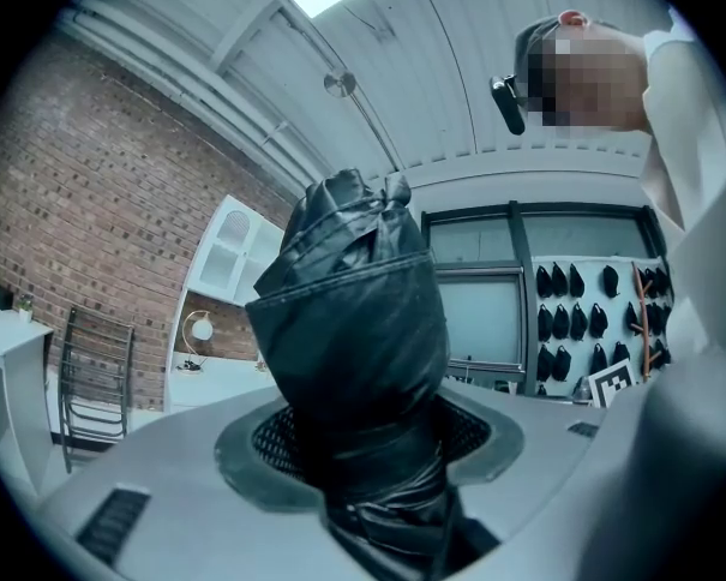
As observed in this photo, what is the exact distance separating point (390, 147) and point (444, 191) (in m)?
0.693

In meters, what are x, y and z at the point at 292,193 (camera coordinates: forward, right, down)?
(1.823, -0.800, -1.079)

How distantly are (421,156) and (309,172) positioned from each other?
112.4cm

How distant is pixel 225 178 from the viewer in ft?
3.956

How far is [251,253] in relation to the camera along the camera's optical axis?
1307mm

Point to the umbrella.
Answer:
[354, 337]

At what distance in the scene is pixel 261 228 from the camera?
132.6cm

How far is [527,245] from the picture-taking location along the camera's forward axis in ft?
3.900

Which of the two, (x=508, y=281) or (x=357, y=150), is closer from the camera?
(x=508, y=281)

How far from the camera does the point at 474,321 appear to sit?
4.516 feet

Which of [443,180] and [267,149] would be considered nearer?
[267,149]

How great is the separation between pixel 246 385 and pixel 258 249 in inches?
40.77

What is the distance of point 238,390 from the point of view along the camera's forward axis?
811 millimetres

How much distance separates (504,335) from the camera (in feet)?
3.946

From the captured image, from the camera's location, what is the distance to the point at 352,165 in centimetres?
178.9

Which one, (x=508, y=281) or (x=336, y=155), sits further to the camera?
(x=336, y=155)

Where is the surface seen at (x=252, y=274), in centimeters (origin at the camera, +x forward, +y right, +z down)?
(143.3, -95.1, -13.7)

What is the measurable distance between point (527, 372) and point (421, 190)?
1858 millimetres
